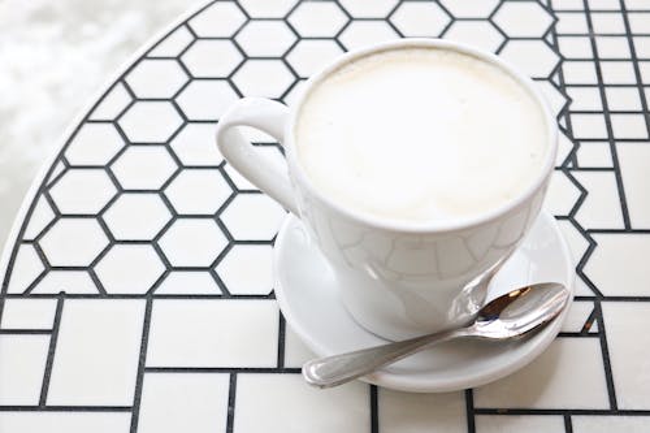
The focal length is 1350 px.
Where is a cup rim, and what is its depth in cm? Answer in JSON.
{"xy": [424, 225], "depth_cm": 48.1}
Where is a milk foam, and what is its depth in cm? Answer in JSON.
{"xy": [420, 137], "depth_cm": 51.7}
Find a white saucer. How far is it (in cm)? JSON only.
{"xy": [432, 363], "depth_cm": 54.6}
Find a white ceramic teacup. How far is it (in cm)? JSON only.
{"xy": [378, 247], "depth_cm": 49.4}
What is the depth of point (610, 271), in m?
0.60
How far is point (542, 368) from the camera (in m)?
0.57
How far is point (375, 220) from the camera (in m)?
0.48
